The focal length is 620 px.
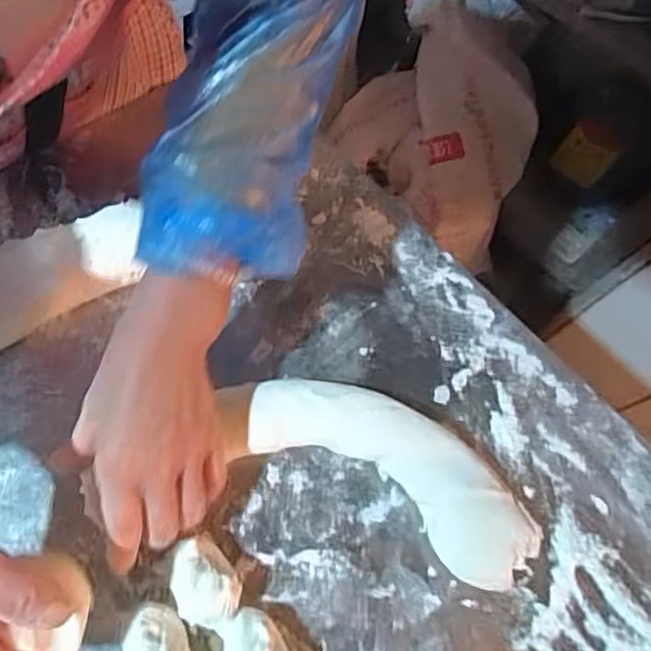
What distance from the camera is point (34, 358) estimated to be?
0.45m

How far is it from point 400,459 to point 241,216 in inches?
8.38

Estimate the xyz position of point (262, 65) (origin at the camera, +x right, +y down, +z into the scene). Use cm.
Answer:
(-3.6, -14.6, 32.8)

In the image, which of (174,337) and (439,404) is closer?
(174,337)

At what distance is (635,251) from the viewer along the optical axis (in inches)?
45.63

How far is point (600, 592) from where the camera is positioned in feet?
1.54

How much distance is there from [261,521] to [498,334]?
0.789 ft

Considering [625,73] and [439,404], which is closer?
[439,404]

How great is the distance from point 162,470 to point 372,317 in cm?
22.3

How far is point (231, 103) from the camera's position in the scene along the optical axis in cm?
32.9

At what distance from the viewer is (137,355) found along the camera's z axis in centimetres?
36.1

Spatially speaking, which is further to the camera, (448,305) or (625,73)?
(625,73)

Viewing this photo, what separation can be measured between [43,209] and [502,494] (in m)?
0.41

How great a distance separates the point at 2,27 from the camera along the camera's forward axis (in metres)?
0.27

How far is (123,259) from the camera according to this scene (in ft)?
1.51

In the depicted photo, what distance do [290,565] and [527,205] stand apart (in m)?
1.02

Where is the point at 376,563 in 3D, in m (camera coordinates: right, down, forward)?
(0.028, 0.155, 0.448)

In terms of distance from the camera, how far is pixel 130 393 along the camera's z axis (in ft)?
1.17

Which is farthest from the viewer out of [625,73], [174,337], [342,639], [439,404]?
[625,73]

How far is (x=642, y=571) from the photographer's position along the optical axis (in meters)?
0.48

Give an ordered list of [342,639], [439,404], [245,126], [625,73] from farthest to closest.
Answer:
[625,73]
[439,404]
[342,639]
[245,126]

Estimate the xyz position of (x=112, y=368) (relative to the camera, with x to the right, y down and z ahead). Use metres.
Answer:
(-0.131, 0.025, 0.365)

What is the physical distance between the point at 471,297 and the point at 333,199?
0.14 metres
